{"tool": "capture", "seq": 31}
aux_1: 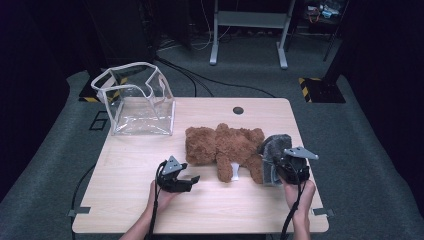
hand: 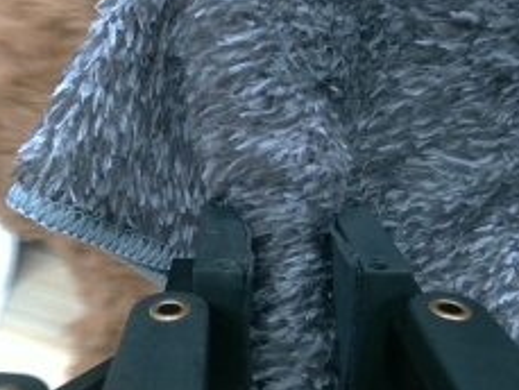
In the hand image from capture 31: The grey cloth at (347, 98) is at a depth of 0.106 m.
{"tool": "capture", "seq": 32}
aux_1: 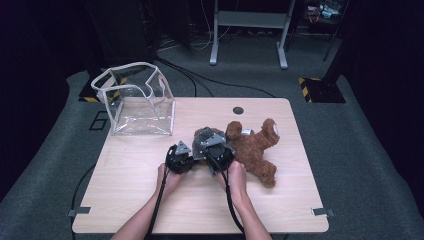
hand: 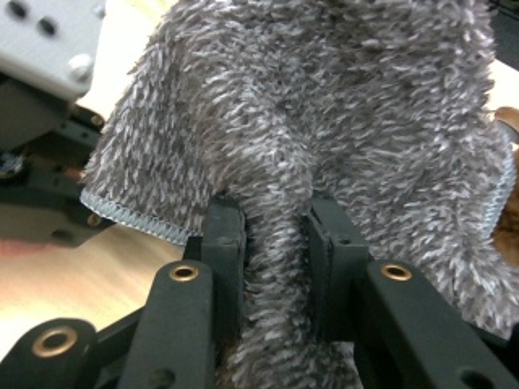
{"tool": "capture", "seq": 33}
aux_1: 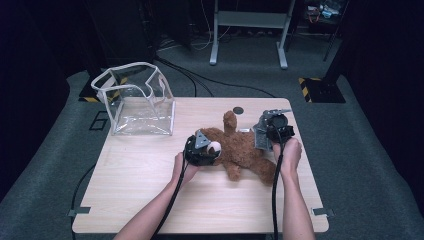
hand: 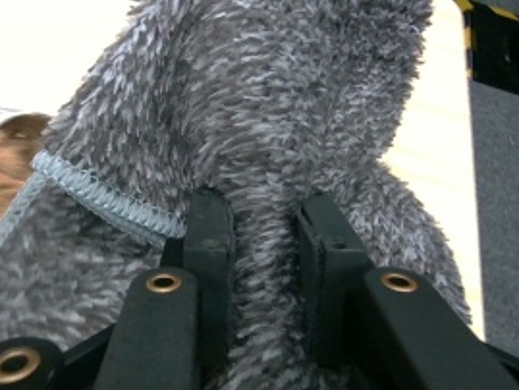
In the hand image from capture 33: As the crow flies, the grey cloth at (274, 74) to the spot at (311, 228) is 0.036 m.
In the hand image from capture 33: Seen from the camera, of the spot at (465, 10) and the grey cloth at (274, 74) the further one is the spot at (465, 10).
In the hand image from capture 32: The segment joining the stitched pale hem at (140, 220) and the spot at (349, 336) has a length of 0.066 m.
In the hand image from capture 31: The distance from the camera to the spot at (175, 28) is 0.094 m.
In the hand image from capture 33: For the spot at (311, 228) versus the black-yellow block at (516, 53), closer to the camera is the spot at (311, 228).
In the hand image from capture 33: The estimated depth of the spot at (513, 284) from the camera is 1.029 m.
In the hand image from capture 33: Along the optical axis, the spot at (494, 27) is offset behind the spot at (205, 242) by 1.287 m.
